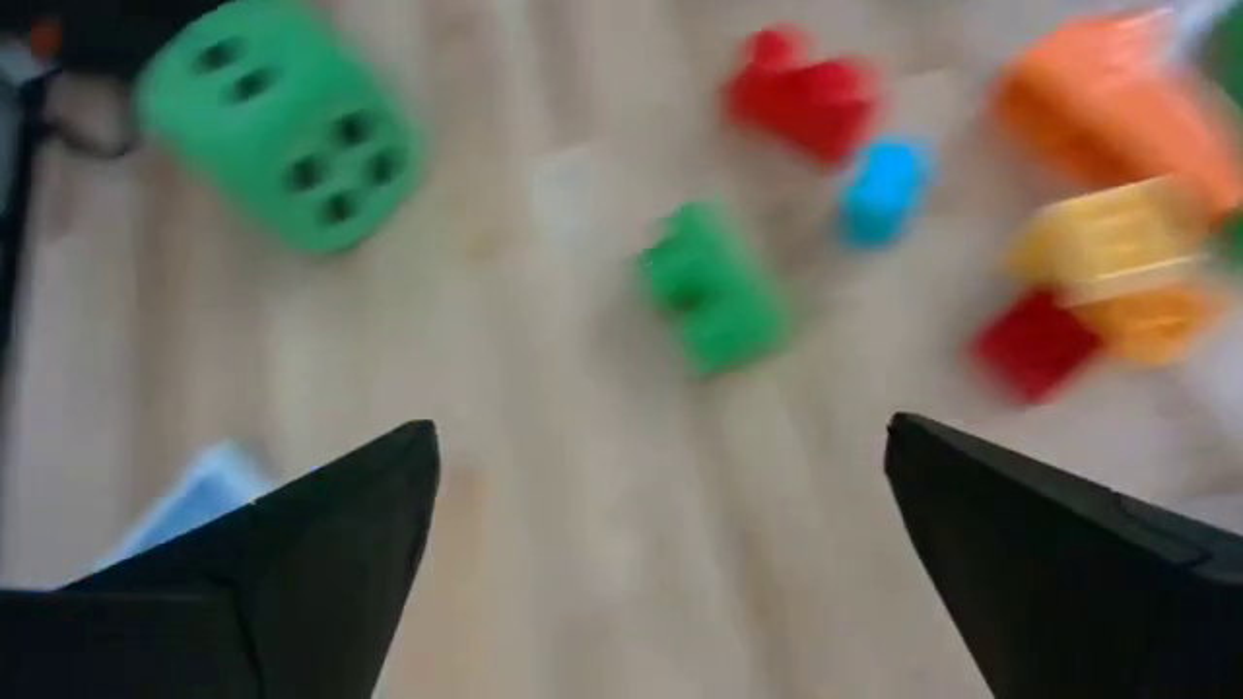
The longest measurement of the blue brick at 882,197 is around 44 mm.
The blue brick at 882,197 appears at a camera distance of 242 mm.
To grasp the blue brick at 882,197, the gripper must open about 27 mm.
